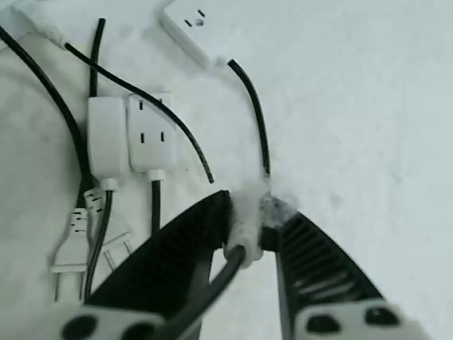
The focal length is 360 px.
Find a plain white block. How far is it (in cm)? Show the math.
Location: (108, 135)
Edge pixels: (87, 140), (126, 137)
Apparent size = √((126 - 87)² + (140 - 137)²) = 39 px
Actual size ≈ 2.2 cm
Distance = focal length · actual size / apparent size = 360 · 2.2 / 39 = 20.3 cm
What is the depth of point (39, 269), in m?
0.215
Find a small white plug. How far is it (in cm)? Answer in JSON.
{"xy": [245, 226], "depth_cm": 12.0}
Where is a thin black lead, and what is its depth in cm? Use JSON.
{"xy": [259, 120], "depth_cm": 25.7}
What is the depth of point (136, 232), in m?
0.229
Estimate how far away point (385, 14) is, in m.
0.299
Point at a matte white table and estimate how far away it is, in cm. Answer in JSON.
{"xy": [399, 87], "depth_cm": 28.3}
